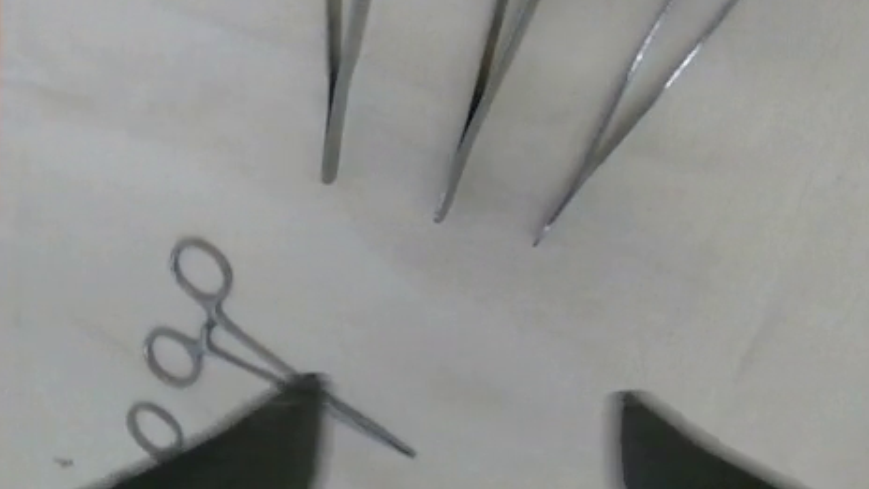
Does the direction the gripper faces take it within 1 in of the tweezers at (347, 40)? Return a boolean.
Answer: false
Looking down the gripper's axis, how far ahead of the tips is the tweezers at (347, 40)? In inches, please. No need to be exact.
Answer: approx. 6 in
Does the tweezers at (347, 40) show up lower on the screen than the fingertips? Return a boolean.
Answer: false
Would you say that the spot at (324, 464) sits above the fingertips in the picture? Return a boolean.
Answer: false
